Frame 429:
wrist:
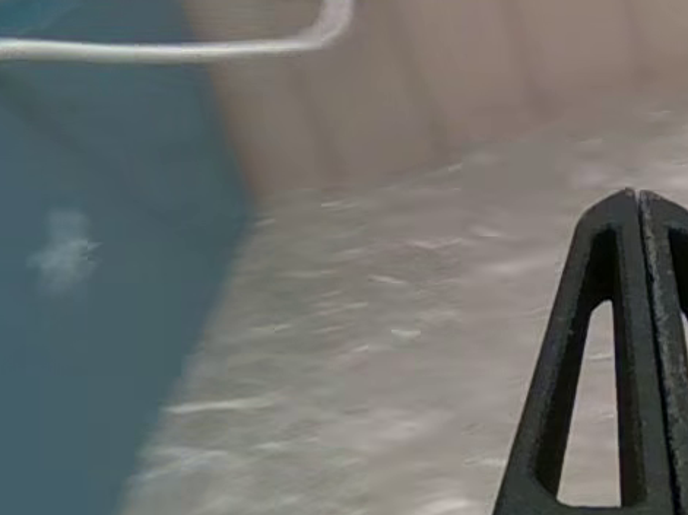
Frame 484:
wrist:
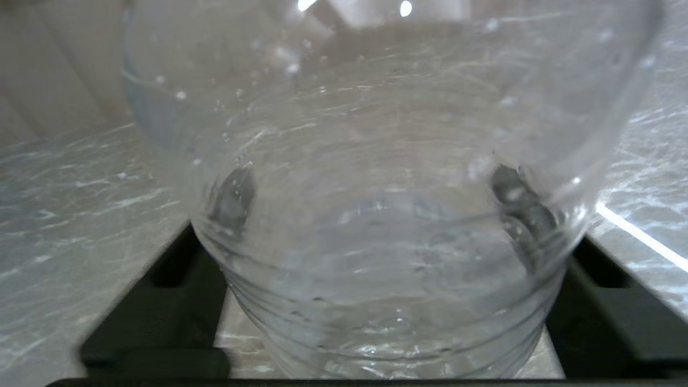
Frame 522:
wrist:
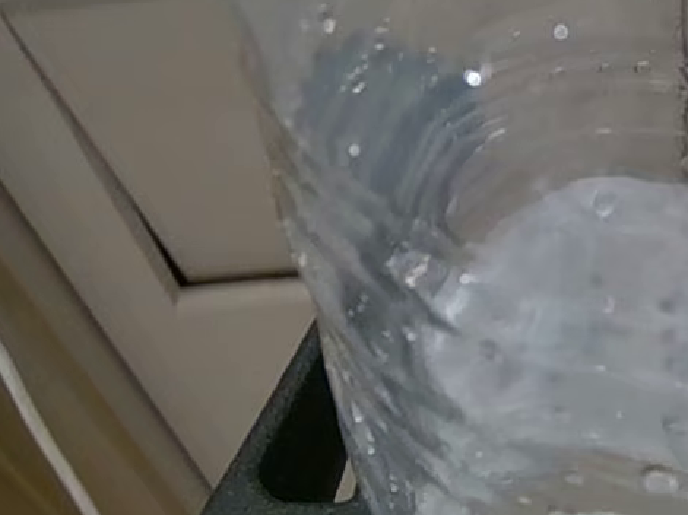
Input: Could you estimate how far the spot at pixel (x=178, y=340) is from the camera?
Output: Around 0.612 m.
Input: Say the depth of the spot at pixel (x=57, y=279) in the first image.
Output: Roughly 0.445 m.
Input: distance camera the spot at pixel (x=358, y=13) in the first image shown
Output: Its depth is about 0.626 m.
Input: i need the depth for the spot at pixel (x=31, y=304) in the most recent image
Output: It's roughly 0.567 m from the lens.
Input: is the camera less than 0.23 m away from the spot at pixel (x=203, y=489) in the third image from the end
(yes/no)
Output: no
